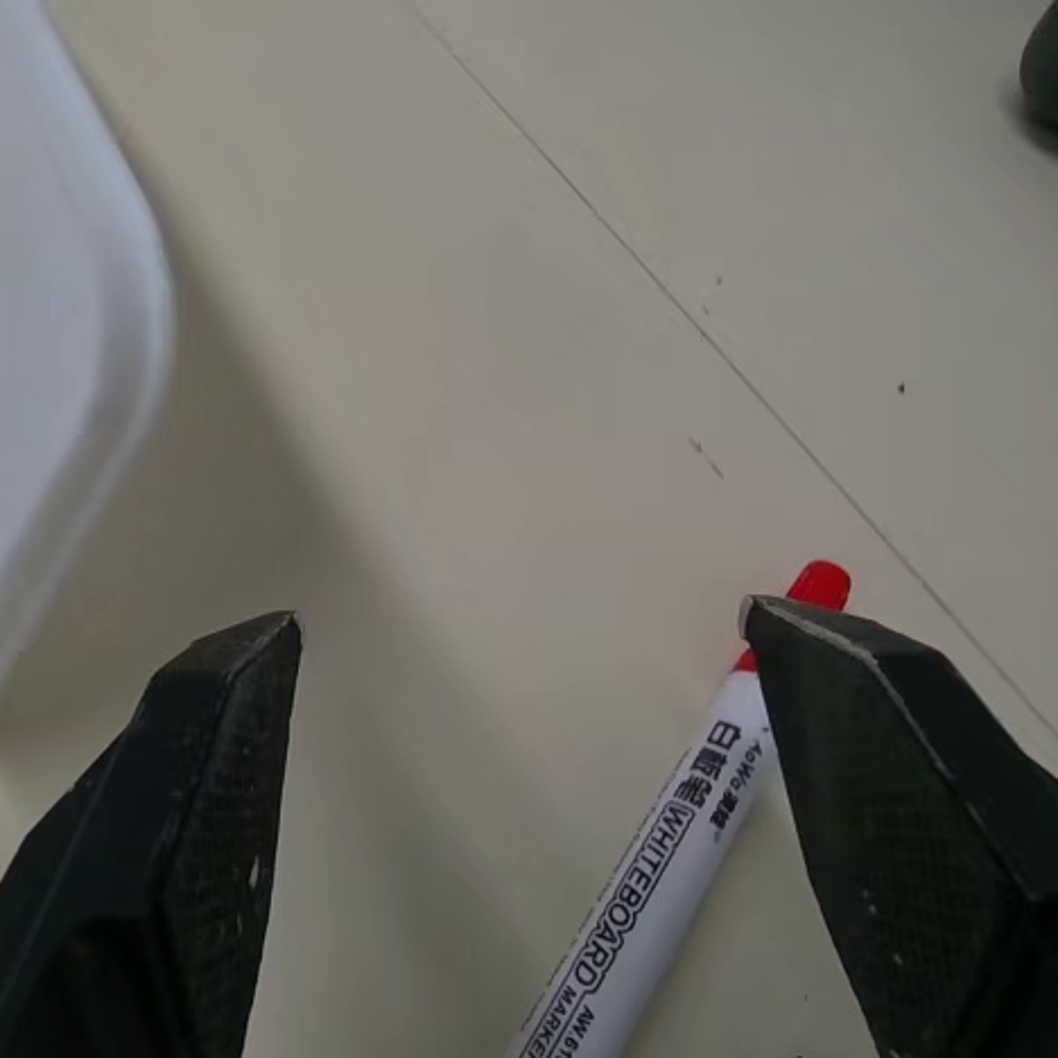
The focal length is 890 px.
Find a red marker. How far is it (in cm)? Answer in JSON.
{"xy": [670, 871], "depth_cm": 14.1}
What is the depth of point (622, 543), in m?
0.187
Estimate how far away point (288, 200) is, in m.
0.217
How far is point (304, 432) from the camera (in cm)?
18.6
